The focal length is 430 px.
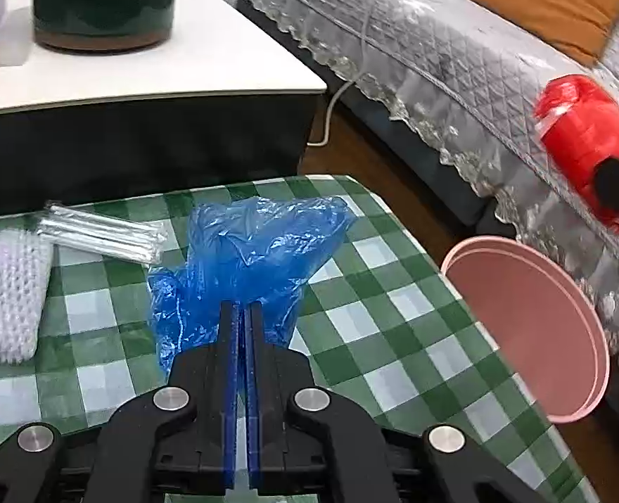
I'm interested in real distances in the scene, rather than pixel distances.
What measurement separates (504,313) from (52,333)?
21.42 inches

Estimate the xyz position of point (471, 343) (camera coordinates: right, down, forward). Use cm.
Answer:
(13.5, 7.7, 33.5)

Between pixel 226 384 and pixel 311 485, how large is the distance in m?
0.029

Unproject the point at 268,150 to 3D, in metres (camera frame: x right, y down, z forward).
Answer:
(-0.036, -0.091, 0.383)

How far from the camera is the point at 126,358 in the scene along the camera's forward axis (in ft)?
0.818

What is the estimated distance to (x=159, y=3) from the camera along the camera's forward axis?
12.51 inches

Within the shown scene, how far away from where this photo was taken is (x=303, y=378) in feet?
0.303

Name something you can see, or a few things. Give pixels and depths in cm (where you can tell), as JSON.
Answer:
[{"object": "white table", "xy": [100, 77], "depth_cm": 28.5}, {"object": "crumpled blue bag", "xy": [242, 259], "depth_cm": 12.1}, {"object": "pink bin", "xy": [544, 330], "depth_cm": 52.3}, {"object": "dark green bowl", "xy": [105, 6], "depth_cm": 28.4}, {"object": "clear wrapper", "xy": [100, 231]}, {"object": "grey sofa", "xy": [453, 43], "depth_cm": 79.7}]

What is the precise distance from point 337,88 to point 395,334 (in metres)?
1.001

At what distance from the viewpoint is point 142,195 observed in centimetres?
34.5

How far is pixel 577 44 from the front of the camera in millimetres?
983

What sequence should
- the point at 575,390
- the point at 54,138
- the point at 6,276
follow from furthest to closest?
1. the point at 575,390
2. the point at 54,138
3. the point at 6,276

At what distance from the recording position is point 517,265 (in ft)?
1.721

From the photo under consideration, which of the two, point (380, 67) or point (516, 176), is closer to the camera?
point (516, 176)

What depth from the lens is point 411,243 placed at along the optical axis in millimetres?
403

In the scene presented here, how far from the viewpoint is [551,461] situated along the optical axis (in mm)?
271

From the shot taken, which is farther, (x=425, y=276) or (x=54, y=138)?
(x=425, y=276)

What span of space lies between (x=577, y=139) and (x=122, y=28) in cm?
34.2
